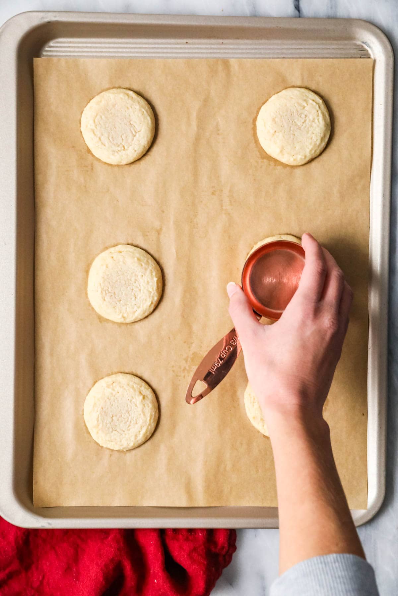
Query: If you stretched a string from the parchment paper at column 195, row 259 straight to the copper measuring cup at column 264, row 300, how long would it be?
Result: 78 millimeters.
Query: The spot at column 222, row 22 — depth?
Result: 536 millimeters.
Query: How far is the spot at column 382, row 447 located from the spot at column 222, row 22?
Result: 398 millimeters.
